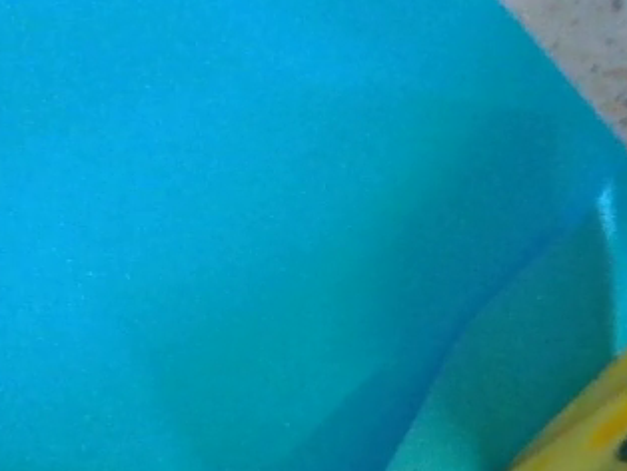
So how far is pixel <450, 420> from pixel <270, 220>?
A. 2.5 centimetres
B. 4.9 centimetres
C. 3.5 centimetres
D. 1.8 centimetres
C

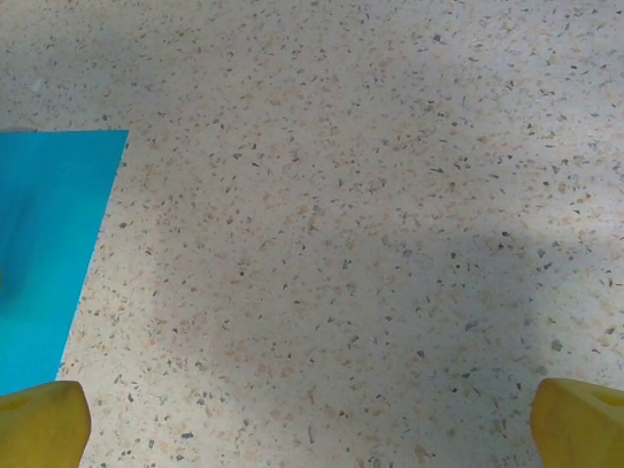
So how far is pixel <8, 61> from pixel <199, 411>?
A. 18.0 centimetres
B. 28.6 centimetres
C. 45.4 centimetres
B

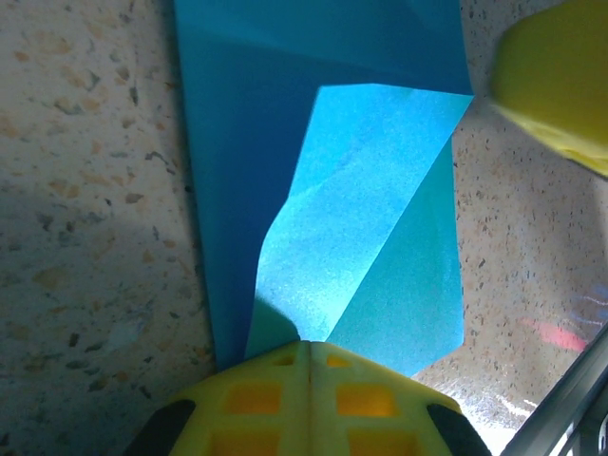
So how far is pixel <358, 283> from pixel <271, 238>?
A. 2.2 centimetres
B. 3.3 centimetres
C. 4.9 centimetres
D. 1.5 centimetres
B

